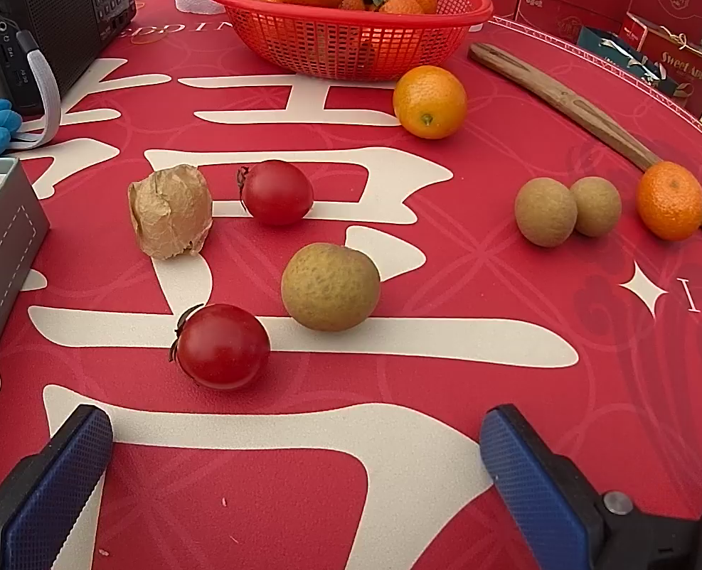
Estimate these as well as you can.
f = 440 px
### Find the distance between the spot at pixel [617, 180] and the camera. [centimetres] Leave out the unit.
19.8

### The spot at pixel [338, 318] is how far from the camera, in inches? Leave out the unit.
4.5

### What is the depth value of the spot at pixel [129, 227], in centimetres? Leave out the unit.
14.5

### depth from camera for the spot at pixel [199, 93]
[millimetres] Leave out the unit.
203

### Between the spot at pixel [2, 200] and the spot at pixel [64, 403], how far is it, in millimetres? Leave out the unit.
69

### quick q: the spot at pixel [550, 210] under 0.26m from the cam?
Yes

